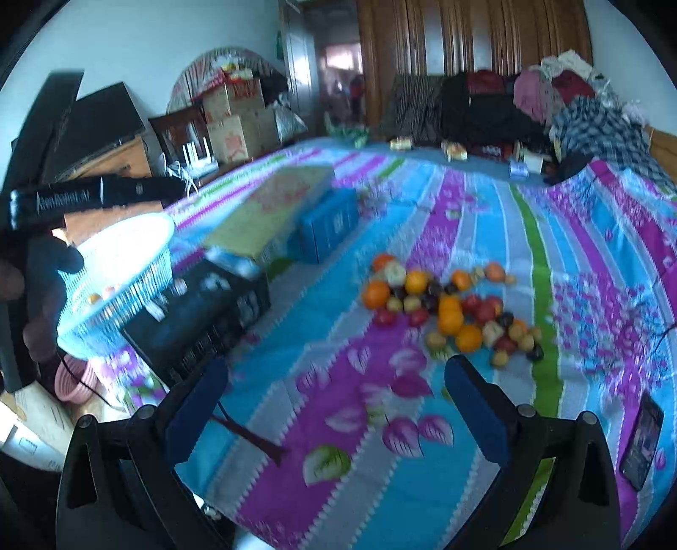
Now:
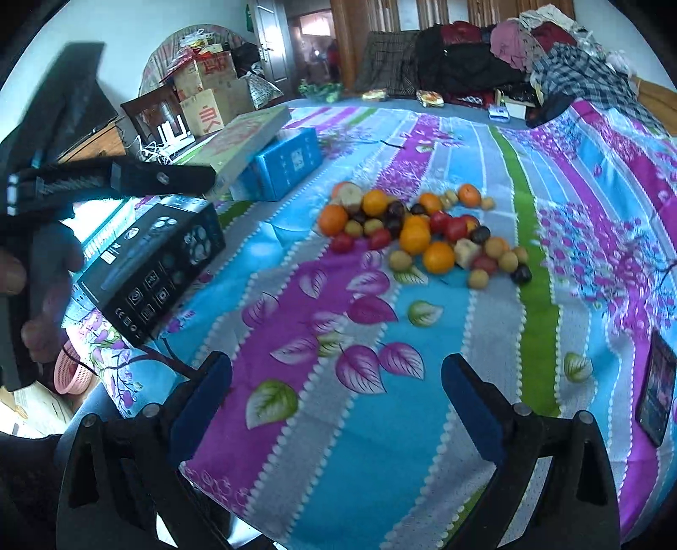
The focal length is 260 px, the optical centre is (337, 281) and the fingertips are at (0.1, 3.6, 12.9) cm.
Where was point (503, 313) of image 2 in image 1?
[518, 389]
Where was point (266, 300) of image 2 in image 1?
[317, 371]
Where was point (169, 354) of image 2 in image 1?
[223, 415]
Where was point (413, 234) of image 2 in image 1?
[449, 318]
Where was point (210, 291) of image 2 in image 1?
[261, 356]
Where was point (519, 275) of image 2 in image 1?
[533, 354]
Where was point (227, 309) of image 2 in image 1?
[280, 376]
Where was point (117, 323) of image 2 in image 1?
[169, 382]
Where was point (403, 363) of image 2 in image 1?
[438, 432]
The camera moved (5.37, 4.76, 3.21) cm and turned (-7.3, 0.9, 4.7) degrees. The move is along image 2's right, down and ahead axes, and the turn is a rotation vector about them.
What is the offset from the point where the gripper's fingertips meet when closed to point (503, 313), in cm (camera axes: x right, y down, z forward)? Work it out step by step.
Same point in image 1: (518, 389)
Lens distortion: too large to triangulate
Depth ≈ 21.8 cm
Right of the camera ≈ 16.4 cm
Down from the camera ≈ 3.1 cm
Offset = (right, down, depth) - fingertips = (16.4, 3.1, 21.8) - (0.1, 3.6, 12.9) = (16.3, -0.5, 8.9) cm
Between the fingers? no
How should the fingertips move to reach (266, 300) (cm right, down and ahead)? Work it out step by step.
Same point in image 1: (317, 371)
Lens distortion: small
With the camera's turn undone = (317, 371) rotated by (7.3, -0.9, -4.7) degrees = (320, 337)
Disparity in x = 320 - 266 = 54 px
Pixels from centre = 320 - 337 = -17 px
Depth = (focal length * move right - pixels from centre * move ahead) / disparity = (260 * 5.37 - (-17) * 3.21) / 54 = (1396.2 - (-54.57)) / 54 = 1450.77 / 54 = 26.9 cm
Right of the camera ≈ -7.6 cm
Down from the camera ≈ 2.0 cm
Offset = (right, down, depth) - fingertips = (-7.6, 2.0, 26.9) - (0.1, 3.6, 12.9) = (-7.7, -1.6, 14.0) cm
Between the fingers? no
